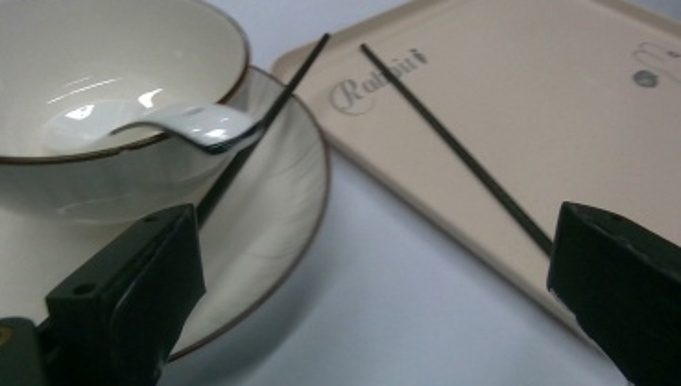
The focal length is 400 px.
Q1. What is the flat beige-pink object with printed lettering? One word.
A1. Tray

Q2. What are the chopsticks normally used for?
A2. They are used for picking up and eating food.

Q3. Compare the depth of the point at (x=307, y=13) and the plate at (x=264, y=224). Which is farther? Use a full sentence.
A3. Of the point at (x=307, y=13) and the plate at (x=264, y=224), the more remote from the camera is the point at (x=307, y=13).

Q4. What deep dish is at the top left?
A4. A white bowl

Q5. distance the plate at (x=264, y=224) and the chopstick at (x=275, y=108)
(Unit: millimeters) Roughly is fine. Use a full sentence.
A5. The distance from the plate at (x=264, y=224) to the chopstick at (x=275, y=108) is 62 mm.

